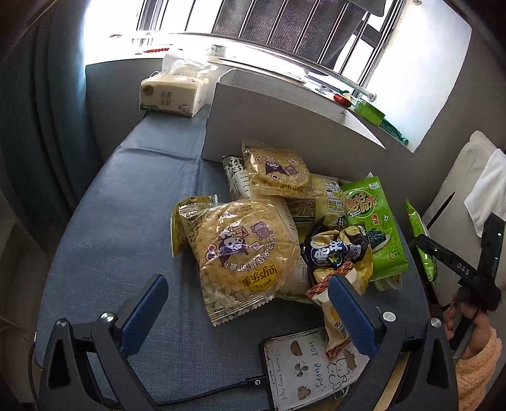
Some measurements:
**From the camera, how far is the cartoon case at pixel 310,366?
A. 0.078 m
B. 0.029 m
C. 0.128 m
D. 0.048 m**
C

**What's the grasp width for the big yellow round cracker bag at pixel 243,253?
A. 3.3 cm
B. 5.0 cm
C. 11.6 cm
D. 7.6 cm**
D

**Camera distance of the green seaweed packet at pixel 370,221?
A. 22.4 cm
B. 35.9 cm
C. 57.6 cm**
A

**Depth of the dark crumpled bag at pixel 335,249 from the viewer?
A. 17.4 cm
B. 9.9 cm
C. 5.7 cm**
A

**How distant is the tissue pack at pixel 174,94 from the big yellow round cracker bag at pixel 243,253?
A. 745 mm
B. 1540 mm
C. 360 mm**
C

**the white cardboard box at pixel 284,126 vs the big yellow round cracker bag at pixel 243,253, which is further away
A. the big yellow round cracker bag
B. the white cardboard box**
B

